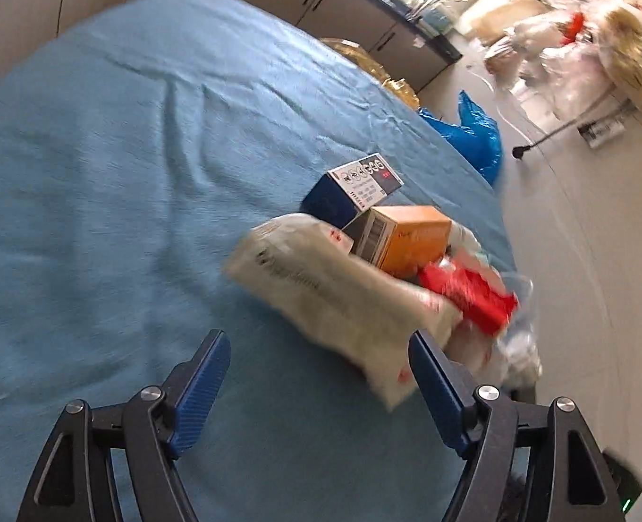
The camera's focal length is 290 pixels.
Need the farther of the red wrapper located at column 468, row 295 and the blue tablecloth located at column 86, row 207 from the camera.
The red wrapper, I'd say.
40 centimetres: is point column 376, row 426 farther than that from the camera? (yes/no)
No.
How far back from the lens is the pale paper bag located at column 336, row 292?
13.7 centimetres from the camera.
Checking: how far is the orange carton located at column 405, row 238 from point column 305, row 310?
Close to 8.5 centimetres.
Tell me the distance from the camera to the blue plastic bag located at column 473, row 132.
It's about 70.8 centimetres away.
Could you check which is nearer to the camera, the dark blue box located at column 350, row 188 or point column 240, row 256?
It's point column 240, row 256.
